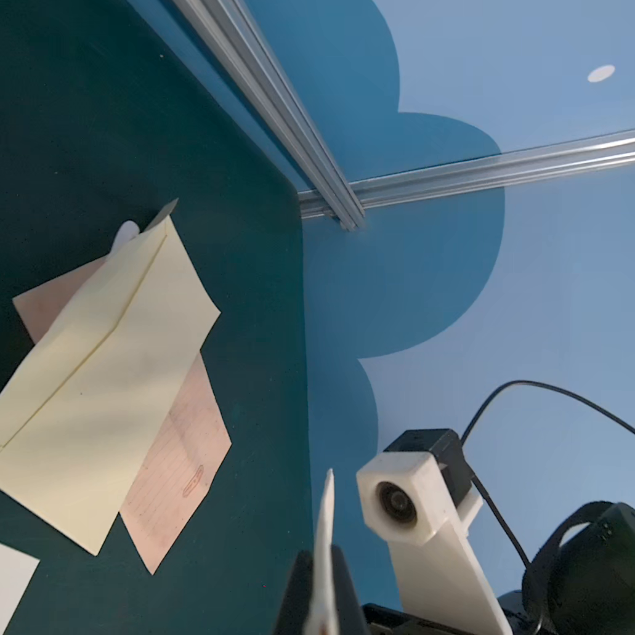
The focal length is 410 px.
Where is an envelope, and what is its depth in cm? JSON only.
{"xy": [60, 443], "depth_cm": 24.0}
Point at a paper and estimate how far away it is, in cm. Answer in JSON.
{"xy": [191, 445], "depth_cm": 35.8}
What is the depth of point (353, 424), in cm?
65.5
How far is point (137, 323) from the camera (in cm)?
30.5
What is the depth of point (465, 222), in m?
0.627
